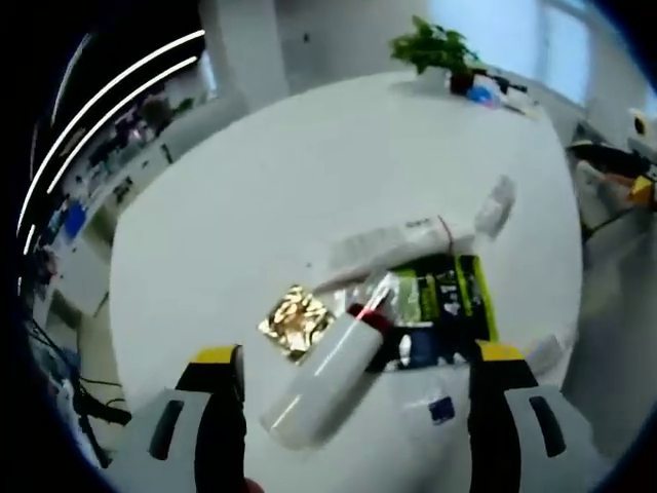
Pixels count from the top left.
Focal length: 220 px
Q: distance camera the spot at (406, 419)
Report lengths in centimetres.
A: Close to 13.8 centimetres.
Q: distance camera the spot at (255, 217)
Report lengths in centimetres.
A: Close to 30.7 centimetres.
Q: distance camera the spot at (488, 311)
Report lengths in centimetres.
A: Close to 18.1 centimetres.
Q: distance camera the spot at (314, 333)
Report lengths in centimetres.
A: Close to 19.4 centimetres.
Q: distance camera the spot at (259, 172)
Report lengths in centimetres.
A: Close to 39.1 centimetres.
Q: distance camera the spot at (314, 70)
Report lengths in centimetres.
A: Close to 194.9 centimetres.
